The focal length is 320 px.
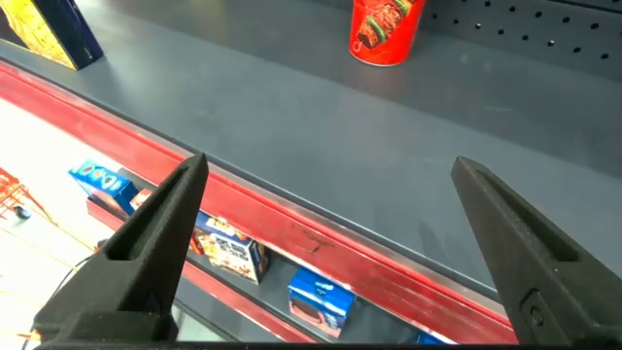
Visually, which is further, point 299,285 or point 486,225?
point 299,285

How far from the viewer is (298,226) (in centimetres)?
25.5

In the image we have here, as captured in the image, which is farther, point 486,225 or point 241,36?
point 241,36

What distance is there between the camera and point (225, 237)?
496 mm

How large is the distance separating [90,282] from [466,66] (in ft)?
1.348

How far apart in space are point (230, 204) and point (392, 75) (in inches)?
8.96

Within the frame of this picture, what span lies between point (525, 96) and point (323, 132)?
0.229m

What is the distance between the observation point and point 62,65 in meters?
0.344

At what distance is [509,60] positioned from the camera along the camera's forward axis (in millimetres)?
375

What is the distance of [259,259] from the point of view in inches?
21.37

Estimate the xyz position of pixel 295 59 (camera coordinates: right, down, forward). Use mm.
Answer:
(-14, -134, 368)

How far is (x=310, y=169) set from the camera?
274 mm

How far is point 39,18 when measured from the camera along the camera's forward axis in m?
0.297

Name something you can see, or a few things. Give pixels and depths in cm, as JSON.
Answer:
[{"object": "grey shelf", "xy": [340, 116], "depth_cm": 31.5}]

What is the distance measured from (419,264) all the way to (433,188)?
0.073m

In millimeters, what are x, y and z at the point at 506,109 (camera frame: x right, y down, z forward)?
(207, -68, 327)

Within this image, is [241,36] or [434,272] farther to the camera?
[241,36]

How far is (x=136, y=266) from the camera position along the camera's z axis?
0.073 metres
